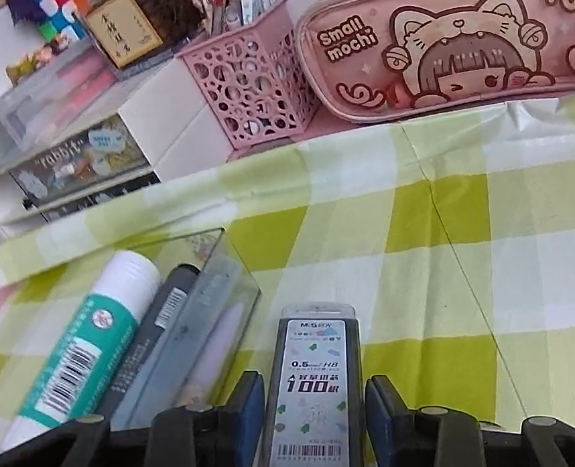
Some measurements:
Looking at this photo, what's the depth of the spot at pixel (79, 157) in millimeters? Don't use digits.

three hundred forty-seven millimetres

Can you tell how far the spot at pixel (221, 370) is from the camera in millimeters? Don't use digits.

two hundred fifteen millimetres

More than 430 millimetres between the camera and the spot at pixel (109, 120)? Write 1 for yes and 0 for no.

0

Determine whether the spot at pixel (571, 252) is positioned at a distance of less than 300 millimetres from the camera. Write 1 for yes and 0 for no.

1

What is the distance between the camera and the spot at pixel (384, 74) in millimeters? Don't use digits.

three hundred fifteen millimetres

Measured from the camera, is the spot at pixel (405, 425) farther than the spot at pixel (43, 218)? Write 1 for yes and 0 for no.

0

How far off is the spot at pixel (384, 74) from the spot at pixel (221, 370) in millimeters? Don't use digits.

two hundred fifteen millimetres

